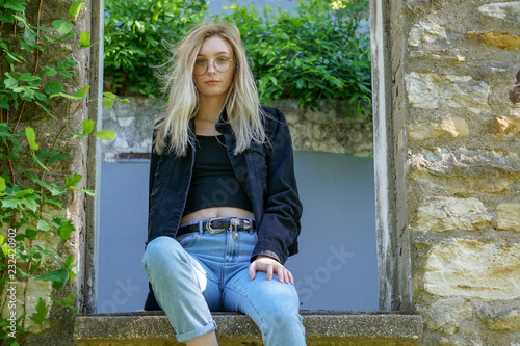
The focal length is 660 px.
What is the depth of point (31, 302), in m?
2.223
